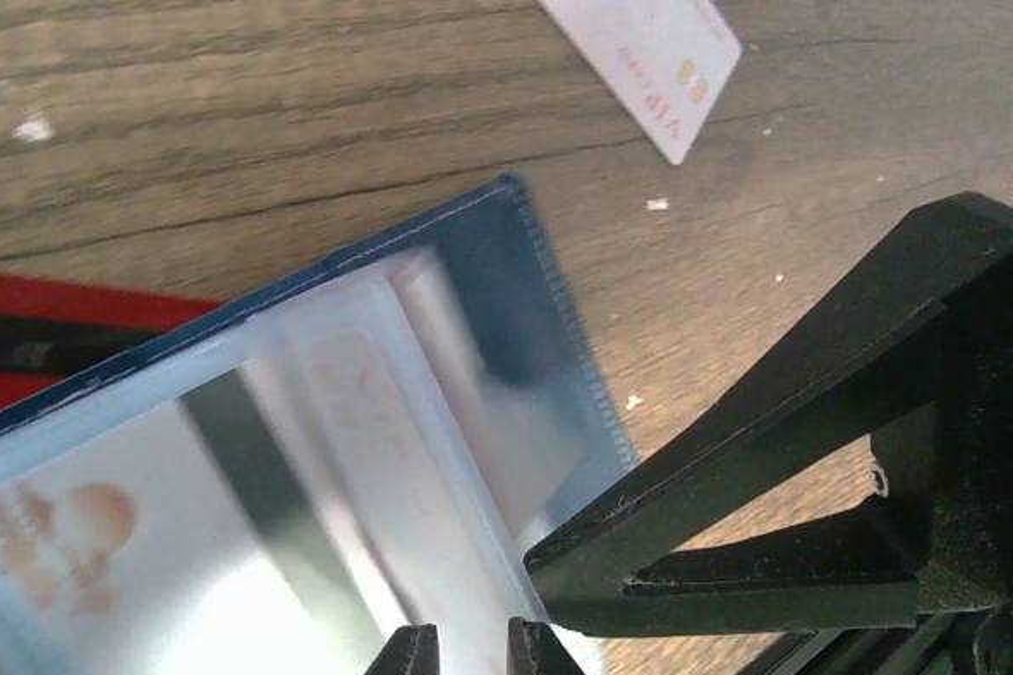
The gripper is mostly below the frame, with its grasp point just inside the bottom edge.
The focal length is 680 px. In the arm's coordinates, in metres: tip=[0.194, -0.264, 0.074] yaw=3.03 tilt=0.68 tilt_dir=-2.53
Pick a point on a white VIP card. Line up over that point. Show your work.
White VIP card: at (667, 55)
Going straight down, the gripper lands at: (334, 578)
Gap right in the image: about 0.107 m
Gap up in the image: about 0.143 m
Image right, in the arm's axes = (cos(yaw), sin(yaw)) = (cos(3.03), sin(3.03)) = (-0.994, 0.111)
Image up, in the arm's axes = (-sin(yaw), cos(yaw)) = (-0.111, -0.994)
Move = gap right * image right + gap up * image up = 0.107 * (-0.994, 0.111) + 0.143 * (-0.111, -0.994) = (-0.122, -0.130) m
Target = tip + move = (0.194, -0.264) + (-0.122, -0.130) = (0.072, -0.394) m
Distance to move = sqrt((-0.122)^2 + (-0.130)^2) = 0.178 m
Lined up before the move (within 0.02 m)? 0.178 >= 0.02, so no
